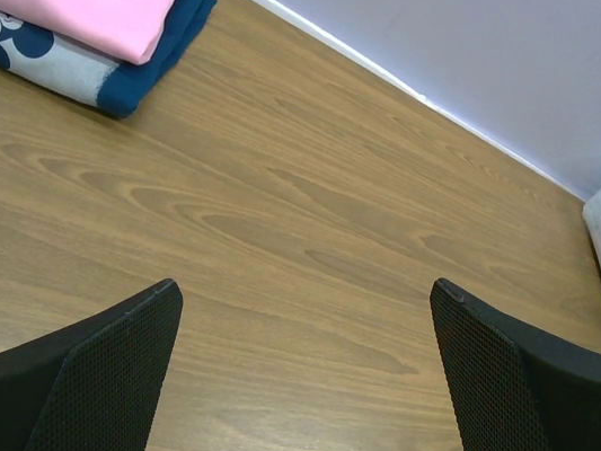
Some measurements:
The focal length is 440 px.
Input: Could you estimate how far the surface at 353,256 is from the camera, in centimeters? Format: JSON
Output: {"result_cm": 42.2}
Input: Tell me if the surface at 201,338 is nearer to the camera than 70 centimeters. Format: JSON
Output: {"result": true}
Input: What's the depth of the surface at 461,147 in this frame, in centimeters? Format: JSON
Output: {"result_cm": 62.1}
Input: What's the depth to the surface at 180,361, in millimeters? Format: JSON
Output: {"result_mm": 302}
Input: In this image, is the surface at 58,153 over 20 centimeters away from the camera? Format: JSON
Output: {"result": true}
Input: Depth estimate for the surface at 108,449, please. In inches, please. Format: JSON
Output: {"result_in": 4.0}
